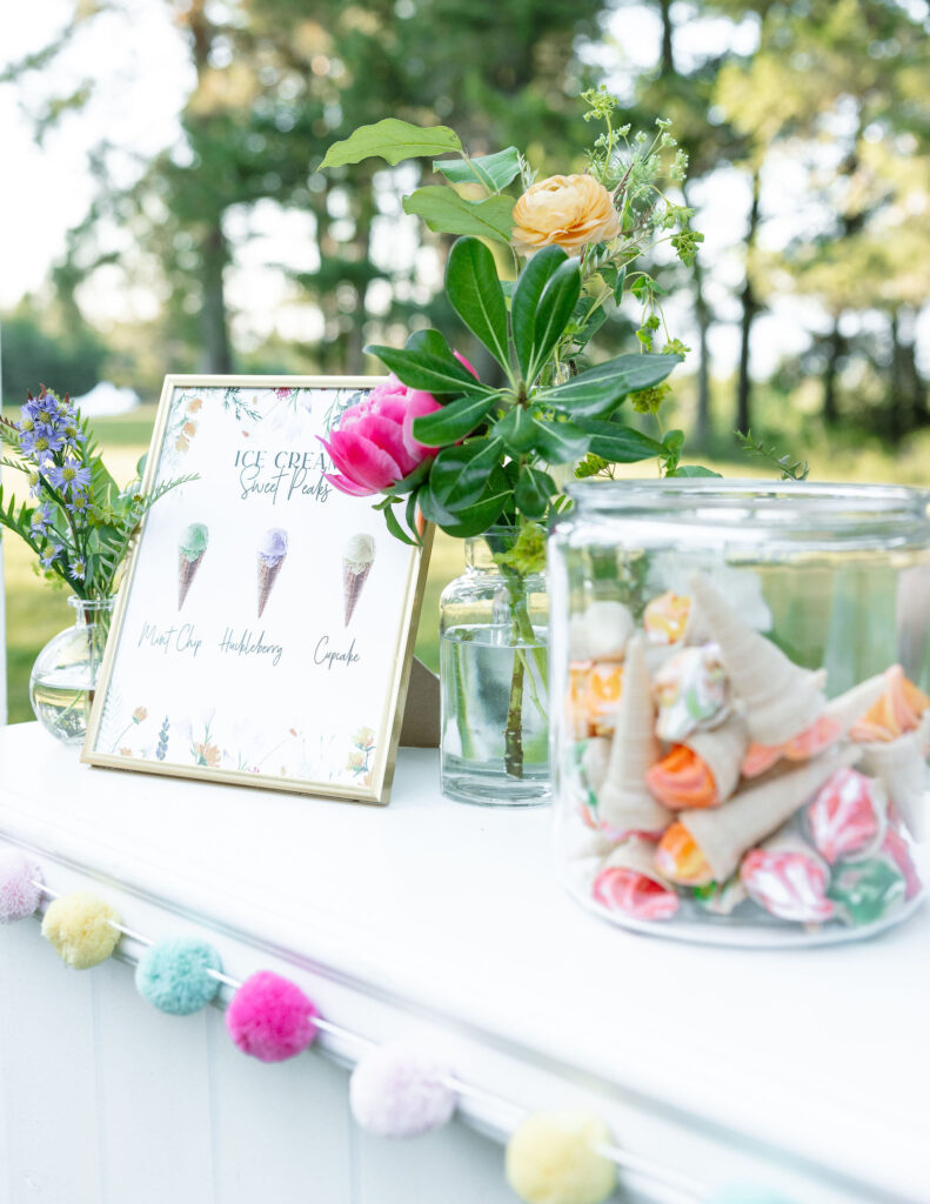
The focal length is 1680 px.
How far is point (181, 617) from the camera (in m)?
1.092
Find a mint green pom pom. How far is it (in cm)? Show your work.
Location: (179, 975)
Edges: (136, 985), (221, 964)
Size in the image = sqrt((221 - 136)**2 + (985 - 964)**2) = 88 px
True size ~ 4.4 cm
Distance = focal length * true size / size in the image = 1680 * 4.4 / 88 = 84.0 cm
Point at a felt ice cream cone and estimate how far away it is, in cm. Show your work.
Location: (631, 754)
Edges: (629, 831), (636, 636)
Size in the image = sqrt((636 - 629)**2 + (831 - 636)**2) = 195 px
True size ~ 9.1 cm
Distance = focal length * true size / size in the image = 1680 * 9.1 / 195 = 78.4 cm
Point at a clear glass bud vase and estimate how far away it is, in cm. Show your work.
Location: (495, 680)
Edges: (493, 528), (497, 804)
Size in the image = sqrt((497 - 493)**2 + (804 - 528)**2) = 276 px
True size ~ 16.5 cm
Distance = focal length * true size / size in the image = 1680 * 16.5 / 276 = 100.4 cm
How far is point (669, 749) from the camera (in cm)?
77.7
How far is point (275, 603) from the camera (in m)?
1.062
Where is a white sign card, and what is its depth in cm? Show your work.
Location: (260, 603)
Edges: (256, 380), (260, 784)
Size in the image = sqrt((260 - 256)**2 + (784 - 380)**2) = 404 px
True size ~ 25.7 cm
Distance = focal length * true size / size in the image = 1680 * 25.7 / 404 = 106.9 cm
